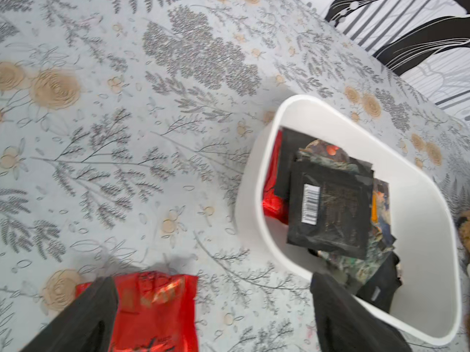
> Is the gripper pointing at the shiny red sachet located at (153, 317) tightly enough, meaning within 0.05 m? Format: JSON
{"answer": false}
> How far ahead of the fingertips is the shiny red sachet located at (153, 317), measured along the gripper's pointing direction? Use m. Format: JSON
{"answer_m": 0.048}
